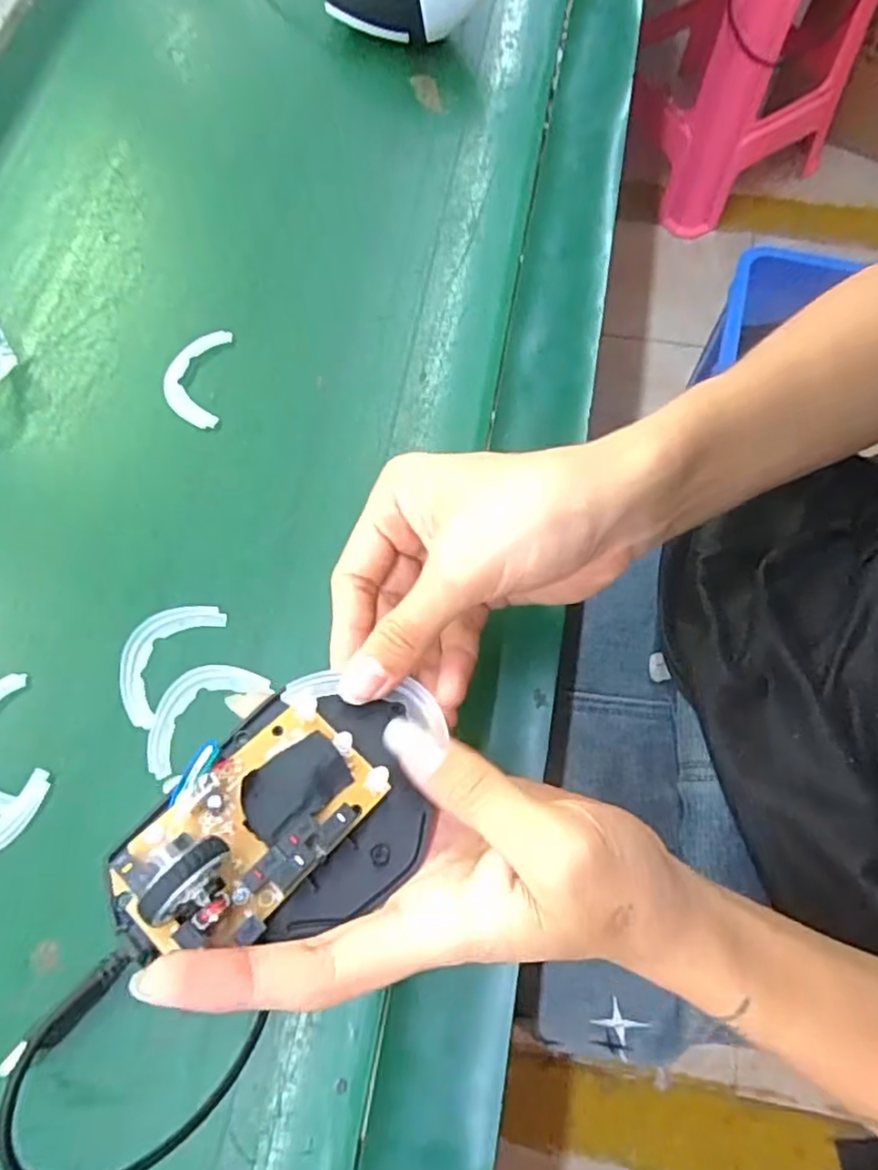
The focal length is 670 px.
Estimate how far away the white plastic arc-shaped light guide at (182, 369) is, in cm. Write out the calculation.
Edges: (218, 330), (200, 430)
Physical size ≈ 5.8 cm
Apparent size = √((218 − 200)² + (430 − 330)²) = 102 px
Depth = focal length × physical size / apparent size = 670 × 5.8 / 102 = 38.1 cm
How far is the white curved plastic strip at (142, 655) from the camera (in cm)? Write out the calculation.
Edges: (218, 607), (131, 724)
Physical size ≈ 7.0 cm
Apparent size = √((218 − 131)² + (724 − 607)²) = 146 px
Depth = focal length × physical size / apparent size = 670 × 7.0 / 146 = 32.1 cm
